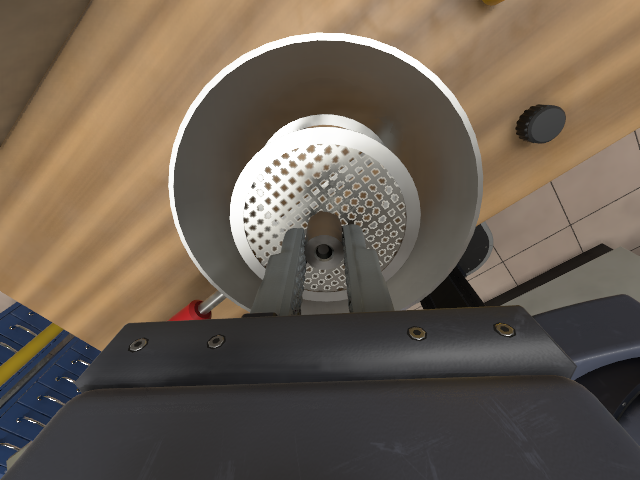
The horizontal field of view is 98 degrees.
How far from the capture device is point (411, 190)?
0.165 meters

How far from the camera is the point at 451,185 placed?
19.0cm

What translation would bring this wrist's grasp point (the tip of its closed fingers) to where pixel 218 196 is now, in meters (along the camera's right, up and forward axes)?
(-0.080, 0.034, 0.047)

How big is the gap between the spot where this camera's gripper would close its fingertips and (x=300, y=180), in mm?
39

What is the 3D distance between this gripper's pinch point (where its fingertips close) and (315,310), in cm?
9.9

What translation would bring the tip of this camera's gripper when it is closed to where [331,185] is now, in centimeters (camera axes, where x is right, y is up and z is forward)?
(0.4, 3.3, 0.2)

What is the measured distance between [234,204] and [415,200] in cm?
11.1

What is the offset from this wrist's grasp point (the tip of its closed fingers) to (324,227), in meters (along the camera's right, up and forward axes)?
(0.000, 0.008, -0.010)

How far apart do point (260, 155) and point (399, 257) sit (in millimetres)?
110

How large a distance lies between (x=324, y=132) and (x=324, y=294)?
0.112m

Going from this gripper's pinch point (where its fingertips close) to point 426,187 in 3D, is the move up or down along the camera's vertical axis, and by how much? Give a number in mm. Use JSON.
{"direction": "up", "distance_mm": 40}

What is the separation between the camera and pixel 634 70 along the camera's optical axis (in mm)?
247

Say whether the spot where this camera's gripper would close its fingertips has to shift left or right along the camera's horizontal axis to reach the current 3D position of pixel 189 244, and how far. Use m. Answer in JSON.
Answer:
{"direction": "left", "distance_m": 0.097}

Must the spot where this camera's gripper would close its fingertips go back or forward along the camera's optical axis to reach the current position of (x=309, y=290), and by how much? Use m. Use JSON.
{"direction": "forward", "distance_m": 0.039}

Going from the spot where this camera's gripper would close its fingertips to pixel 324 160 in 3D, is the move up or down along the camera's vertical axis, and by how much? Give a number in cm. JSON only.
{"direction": "up", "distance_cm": 4.6}

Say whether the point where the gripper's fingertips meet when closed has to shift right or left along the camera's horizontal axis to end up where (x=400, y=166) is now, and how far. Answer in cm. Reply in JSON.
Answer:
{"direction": "right", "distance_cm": 4.3}

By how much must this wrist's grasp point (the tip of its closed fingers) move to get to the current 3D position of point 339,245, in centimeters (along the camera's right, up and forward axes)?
(0.8, -0.2, -1.5)

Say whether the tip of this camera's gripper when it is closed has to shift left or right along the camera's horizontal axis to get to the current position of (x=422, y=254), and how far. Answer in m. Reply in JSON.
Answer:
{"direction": "right", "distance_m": 0.079}

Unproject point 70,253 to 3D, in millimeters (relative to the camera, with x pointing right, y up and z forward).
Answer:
(-315, -17, 350)

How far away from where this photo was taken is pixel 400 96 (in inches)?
6.62
